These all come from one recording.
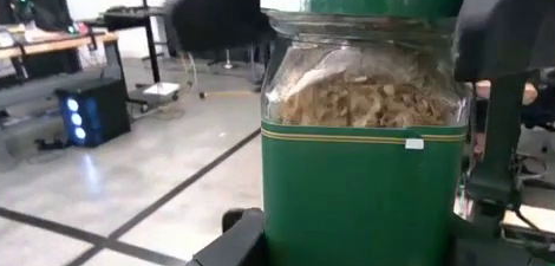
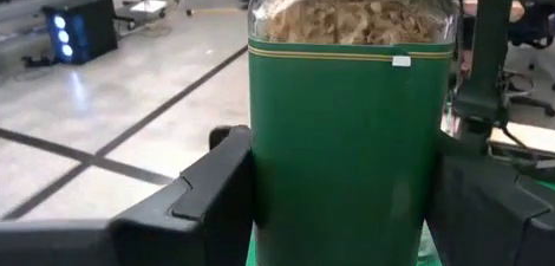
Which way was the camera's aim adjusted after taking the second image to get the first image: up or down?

up

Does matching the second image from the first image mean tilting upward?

no

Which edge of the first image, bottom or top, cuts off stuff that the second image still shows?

bottom

